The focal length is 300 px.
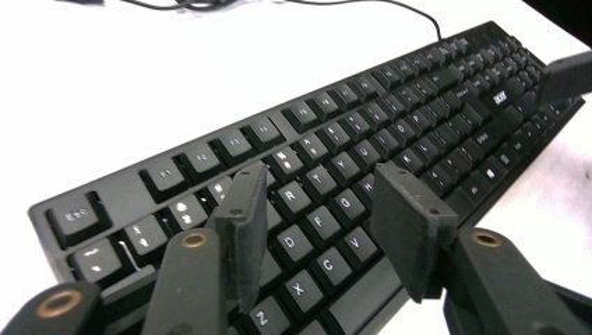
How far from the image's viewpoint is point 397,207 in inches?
3.34

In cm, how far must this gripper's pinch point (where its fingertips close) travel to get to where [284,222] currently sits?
4.2

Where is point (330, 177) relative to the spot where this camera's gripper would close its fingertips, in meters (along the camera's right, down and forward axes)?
(0.009, -0.002, 0.052)

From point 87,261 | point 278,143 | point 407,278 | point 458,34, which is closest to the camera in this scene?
point 407,278

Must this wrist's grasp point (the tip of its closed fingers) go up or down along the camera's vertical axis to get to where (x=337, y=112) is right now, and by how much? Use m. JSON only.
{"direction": "up", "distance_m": 0.043}

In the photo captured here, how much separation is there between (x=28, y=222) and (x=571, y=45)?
588mm

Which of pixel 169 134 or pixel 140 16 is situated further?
pixel 140 16

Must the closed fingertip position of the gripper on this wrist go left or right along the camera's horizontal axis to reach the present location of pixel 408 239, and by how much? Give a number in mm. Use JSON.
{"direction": "right", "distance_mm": 20}

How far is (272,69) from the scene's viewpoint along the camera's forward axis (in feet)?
0.753

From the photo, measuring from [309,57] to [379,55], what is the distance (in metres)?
0.072

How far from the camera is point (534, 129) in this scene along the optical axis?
0.808 feet

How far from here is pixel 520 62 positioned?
0.967 ft

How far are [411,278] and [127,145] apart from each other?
0.514 feet

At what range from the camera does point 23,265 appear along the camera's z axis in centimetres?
12.7

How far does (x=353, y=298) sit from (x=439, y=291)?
7.1cm

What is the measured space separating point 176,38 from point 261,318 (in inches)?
7.73

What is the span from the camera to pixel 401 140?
0.196 meters

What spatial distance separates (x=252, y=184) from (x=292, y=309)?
2.73 inches

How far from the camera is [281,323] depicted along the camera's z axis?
0.408 ft

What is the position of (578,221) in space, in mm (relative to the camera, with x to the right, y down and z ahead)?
(218, 41, 232)

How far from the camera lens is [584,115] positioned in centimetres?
31.7

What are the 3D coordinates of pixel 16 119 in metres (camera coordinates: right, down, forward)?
(-0.147, -0.026, 0.158)

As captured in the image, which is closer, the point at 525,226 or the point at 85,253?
the point at 85,253

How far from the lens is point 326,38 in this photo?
267 mm

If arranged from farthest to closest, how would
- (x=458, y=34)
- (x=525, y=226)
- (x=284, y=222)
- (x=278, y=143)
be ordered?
1. (x=458, y=34)
2. (x=525, y=226)
3. (x=278, y=143)
4. (x=284, y=222)

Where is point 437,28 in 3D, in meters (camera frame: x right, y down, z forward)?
(0.140, -0.137, 0.296)

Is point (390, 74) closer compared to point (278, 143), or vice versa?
point (278, 143)
